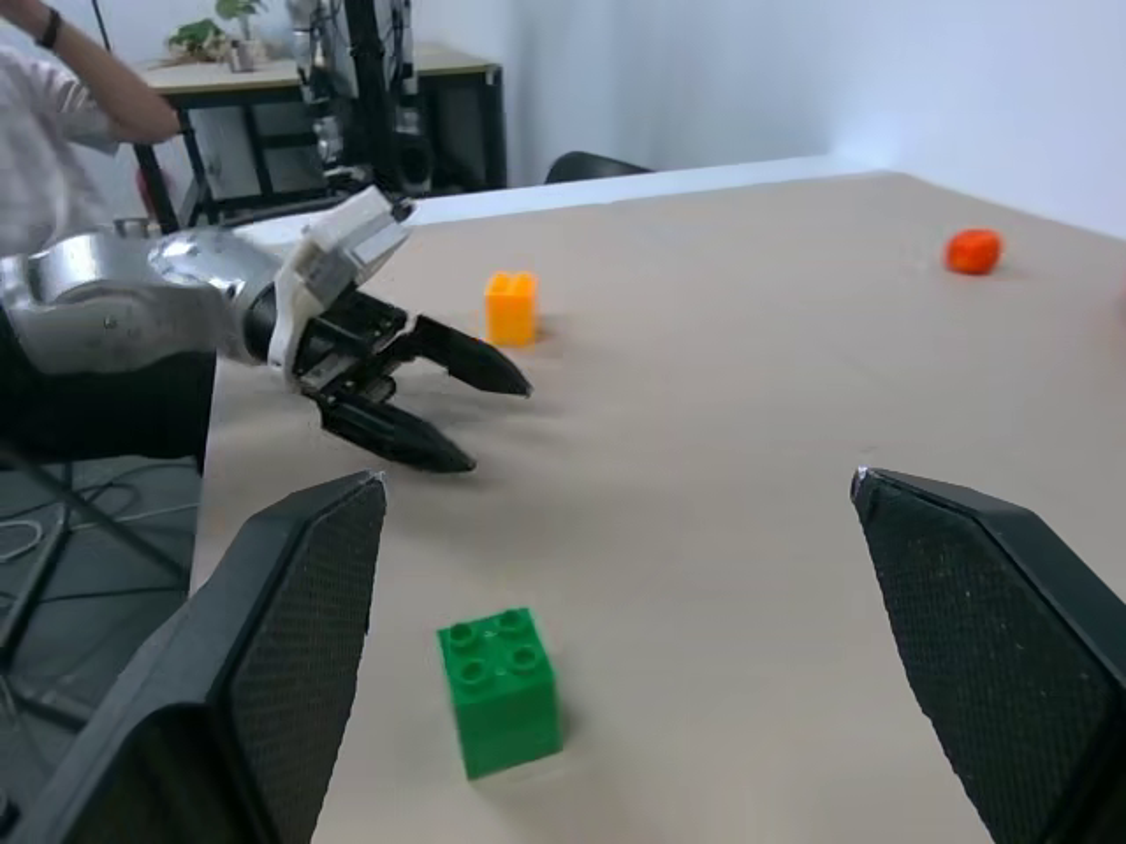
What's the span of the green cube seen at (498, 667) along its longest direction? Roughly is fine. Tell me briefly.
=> The actual length of the green cube seen at (498, 667) is close to 5 cm.
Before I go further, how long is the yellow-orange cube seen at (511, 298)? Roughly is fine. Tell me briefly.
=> From one end to the other, the yellow-orange cube seen at (511, 298) is roughly 5 cm.
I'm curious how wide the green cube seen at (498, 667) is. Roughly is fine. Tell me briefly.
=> Edge to edge, the green cube seen at (498, 667) spans 3 cm.
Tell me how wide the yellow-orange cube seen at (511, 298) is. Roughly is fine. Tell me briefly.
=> To grasp the yellow-orange cube seen at (511, 298), the gripper must open about 3 cm.
